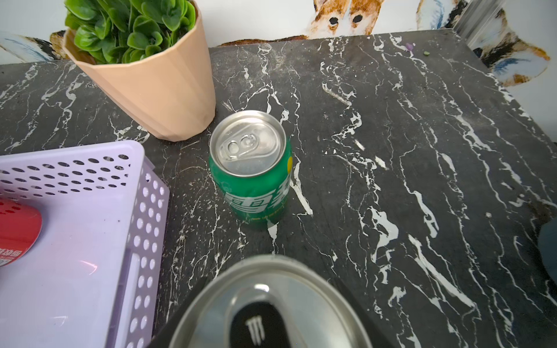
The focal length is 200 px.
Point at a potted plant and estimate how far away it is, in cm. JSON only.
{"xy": [136, 44], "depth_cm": 18.0}
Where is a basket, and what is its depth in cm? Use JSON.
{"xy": [78, 290], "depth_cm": 20.6}
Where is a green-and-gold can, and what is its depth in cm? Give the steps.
Location: (250, 160)
Endpoints: (209, 166), (291, 166)
Apparent span = 291 − 209 = 82 px
Physical span ≈ 5.9 cm
Distance = focal length × physical span ÷ apparent span = 200 × 5.9 ÷ 82 = 14.4 cm
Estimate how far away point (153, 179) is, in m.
0.202
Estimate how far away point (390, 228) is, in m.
0.220
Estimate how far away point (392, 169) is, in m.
0.254
